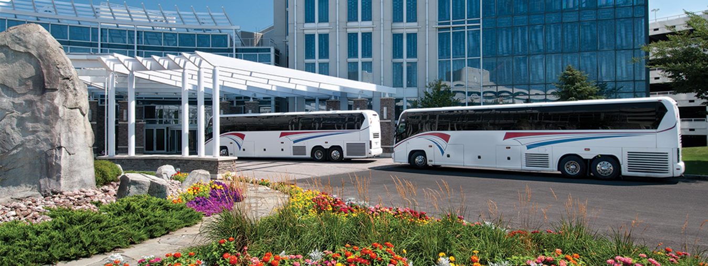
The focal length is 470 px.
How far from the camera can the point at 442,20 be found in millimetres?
35938

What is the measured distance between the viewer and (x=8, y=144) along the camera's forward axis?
894 cm

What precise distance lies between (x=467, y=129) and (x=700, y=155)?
581 inches

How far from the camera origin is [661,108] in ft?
50.0

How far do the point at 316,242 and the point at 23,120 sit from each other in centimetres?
729

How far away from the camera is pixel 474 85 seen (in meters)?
35.3

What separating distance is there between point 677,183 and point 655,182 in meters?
0.63

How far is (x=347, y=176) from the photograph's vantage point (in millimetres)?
18031

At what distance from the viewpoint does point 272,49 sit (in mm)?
39125

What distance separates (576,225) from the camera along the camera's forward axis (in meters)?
5.34

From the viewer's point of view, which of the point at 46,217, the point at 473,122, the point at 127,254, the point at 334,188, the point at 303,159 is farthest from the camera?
the point at 303,159

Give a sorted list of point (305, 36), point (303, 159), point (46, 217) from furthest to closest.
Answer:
point (305, 36) → point (303, 159) → point (46, 217)

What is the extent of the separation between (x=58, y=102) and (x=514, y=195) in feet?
35.3

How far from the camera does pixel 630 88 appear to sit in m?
31.7

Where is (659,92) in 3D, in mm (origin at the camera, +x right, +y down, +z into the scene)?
(29780, -3966, 45688)

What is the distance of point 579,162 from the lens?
16859 mm

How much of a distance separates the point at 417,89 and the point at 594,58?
12.5 m

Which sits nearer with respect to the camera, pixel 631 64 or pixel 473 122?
pixel 473 122

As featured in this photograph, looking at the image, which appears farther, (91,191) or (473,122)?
(473,122)

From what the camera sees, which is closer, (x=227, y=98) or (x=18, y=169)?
(x=18, y=169)

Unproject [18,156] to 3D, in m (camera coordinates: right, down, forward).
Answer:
(-6.46, 0.46, 9.03)

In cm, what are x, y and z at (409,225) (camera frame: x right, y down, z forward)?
(67, 110, 561)

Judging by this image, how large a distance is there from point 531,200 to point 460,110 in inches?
335
